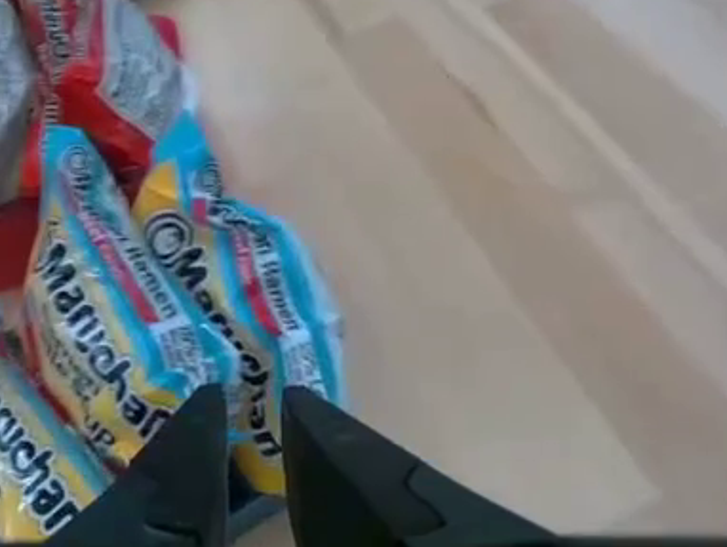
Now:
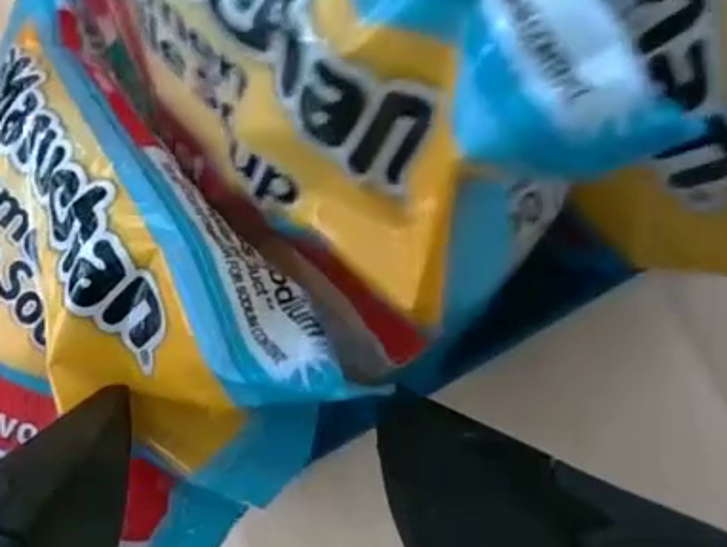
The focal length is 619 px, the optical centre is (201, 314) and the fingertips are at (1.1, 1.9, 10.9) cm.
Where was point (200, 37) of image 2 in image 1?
[80, 369]
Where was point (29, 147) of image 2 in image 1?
out of view
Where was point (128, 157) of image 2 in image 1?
[60, 433]
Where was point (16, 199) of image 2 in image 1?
out of view
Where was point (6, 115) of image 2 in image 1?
out of view
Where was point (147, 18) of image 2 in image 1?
[52, 350]
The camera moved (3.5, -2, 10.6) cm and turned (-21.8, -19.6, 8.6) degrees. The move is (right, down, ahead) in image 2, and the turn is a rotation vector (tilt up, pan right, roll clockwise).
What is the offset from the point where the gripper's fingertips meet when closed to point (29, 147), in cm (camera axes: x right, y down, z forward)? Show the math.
In image 1: out of view, so can't triangulate
Depth ≈ 11.6 cm
Right of the camera = (x − centre x) × depth / focal length = (29 − 201) × 11.6 / 619 = -3.2 cm
Down from the camera = (y − centre y) × depth / focal length = (147 − 314) × 11.6 / 619 = -3.1 cm
From the fingertips = (right, down, depth) − fingertips = (-3.2, -3.1, 11.6) − (1.1, 1.9, 10.9) = (-4.3, -5.0, 0.7) cm
Is that point where the fingertips would close? no
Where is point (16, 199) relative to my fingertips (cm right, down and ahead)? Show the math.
In image 1: out of view, so can't triangulate
Depth ≈ 11.6 cm
Right of the camera = (x − centre x) × depth / focal length = (16 − 201) × 11.6 / 619 = -3.5 cm
Down from the camera = (y − centre y) × depth / focal length = (199 − 314) × 11.6 / 619 = -2.2 cm
From the fingertips = (right, down, depth) − fingertips = (-3.5, -2.2, 11.6) − (1.1, 1.9, 10.9) = (-4.6, -4.1, 0.7) cm
Is that point where the fingertips would close? no
